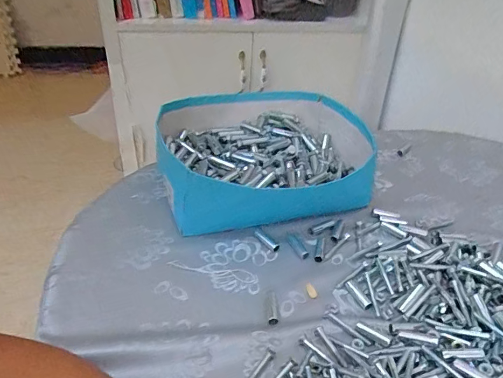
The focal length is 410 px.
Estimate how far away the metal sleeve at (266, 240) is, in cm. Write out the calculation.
Endpoints: (254, 231), (278, 250)
Real span ≈ 4.0 cm
Span in the image = sqrt((278 - 254)^2 + (250 - 231)^2) = 31 px
Distance = focal length * real span / span in the image = 410 * 4.0 / 31 = 52.9 cm
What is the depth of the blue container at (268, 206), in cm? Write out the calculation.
Endpoints: (158, 169), (374, 136)
Real span ≈ 32.0 cm
Span in the image = sqrt((374 - 158)^2 + (169 - 136)^2) = 219 px
Distance = focal length * real span / span in the image = 410 * 32.0 / 219 = 59.9 cm
